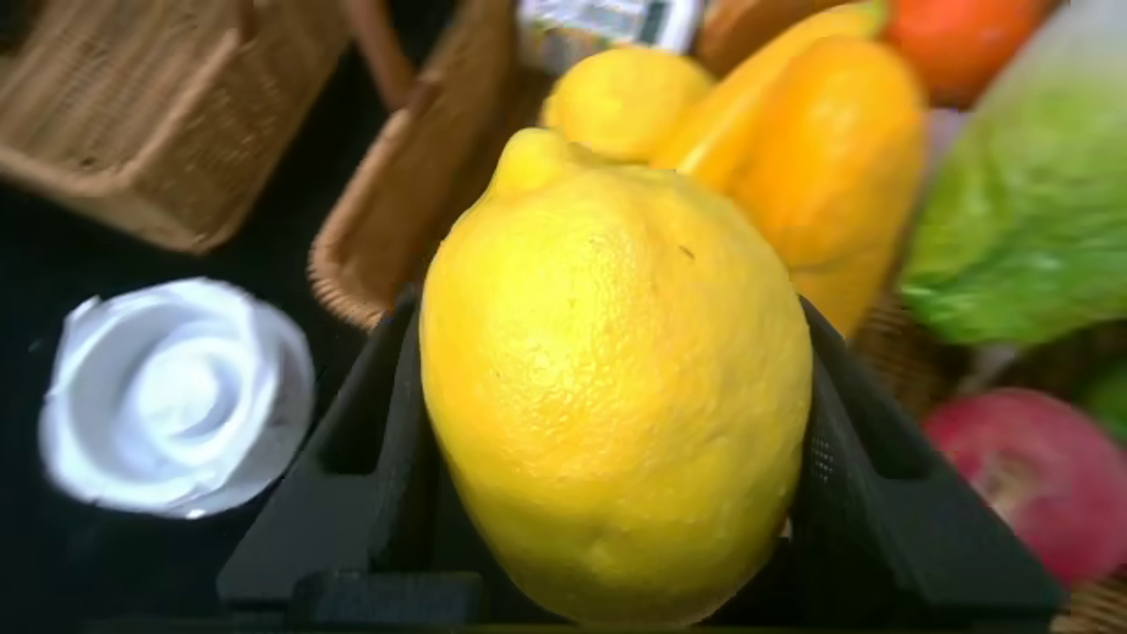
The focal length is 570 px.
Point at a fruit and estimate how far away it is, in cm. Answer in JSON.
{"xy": [617, 335], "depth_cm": 7.7}
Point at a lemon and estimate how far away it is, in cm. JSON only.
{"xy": [624, 95], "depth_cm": 23.6}
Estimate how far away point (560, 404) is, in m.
0.078
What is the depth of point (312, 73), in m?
0.297
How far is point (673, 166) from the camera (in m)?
0.212
